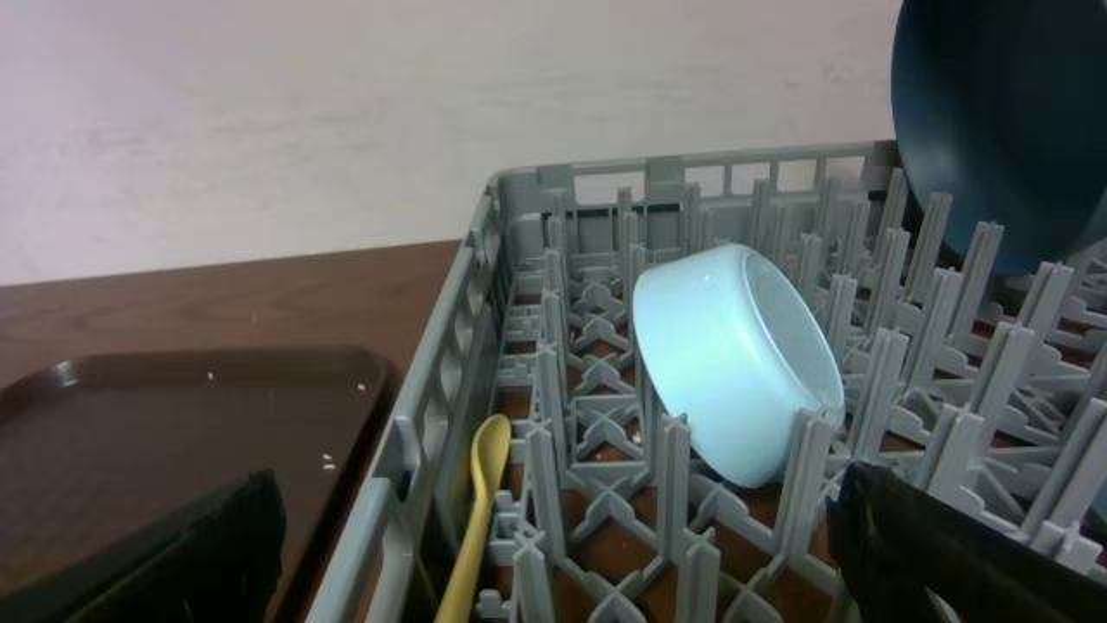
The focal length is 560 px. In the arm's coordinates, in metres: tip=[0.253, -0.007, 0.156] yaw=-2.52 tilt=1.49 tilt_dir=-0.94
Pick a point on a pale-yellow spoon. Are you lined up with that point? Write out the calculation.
Pale-yellow spoon: pixel (476, 518)
Spot straight below the gripper: below the image
Error right in the image: about -0.049 m
Error up in the image: about 0.113 m
Image right, in the arm's axes = (cos(yaw), sin(yaw)) = (cos(-2.52), sin(-2.52)) = (-0.813, -0.582)
Image up, in the arm's axes = (-sin(yaw), cos(yaw)) = (0.582, -0.813)
Move = error right * image right + error up * image up = -0.049 * (-0.813, -0.582) + 0.113 * (0.582, -0.813) = (0.106, -0.063) m
Goal = tip + move = (0.253, -0.007) + (0.106, -0.063) = (0.359, -0.070) m
Distance to move = sqrt(0.106^2 + (-0.063)^2) = 0.123 m
Lined up (within 0.02 m)? 0.123 >= 0.02, so no
